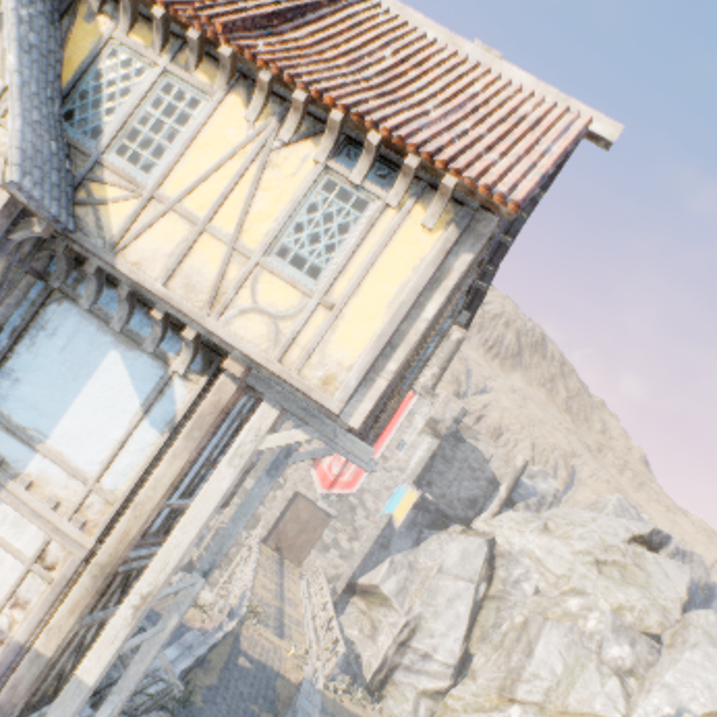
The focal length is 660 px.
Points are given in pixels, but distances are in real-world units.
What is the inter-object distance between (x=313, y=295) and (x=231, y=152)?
2.08 m

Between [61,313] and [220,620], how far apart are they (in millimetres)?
16102

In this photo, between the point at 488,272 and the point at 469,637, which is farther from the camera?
the point at 469,637

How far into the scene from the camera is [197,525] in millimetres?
7647

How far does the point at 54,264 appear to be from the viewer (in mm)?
8614

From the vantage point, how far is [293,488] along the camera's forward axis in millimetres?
41875

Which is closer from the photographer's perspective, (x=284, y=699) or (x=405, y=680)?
(x=284, y=699)

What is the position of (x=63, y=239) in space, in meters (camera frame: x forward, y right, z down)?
(8.17, -3.66, -1.45)

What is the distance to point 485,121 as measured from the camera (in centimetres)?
932

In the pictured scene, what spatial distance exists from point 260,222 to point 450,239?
226cm

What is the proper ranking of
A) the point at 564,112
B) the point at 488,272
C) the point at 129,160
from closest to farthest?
the point at 129,160
the point at 564,112
the point at 488,272

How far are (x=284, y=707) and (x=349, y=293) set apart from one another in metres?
17.1

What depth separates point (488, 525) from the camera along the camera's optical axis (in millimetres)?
45088

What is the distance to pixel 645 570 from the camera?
4278 cm

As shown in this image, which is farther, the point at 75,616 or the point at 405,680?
the point at 405,680

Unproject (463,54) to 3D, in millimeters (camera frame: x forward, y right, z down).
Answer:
(10602, 1575, -4603)

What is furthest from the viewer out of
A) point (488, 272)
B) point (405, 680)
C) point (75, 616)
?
point (405, 680)

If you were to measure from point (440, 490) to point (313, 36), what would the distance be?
39462 mm

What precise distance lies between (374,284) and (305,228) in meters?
1.07

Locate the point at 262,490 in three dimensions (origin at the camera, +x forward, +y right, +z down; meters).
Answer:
(10.41, -1.55, 2.12)

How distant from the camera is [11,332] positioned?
8430mm

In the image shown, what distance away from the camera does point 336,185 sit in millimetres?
8080

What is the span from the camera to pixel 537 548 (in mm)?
43231
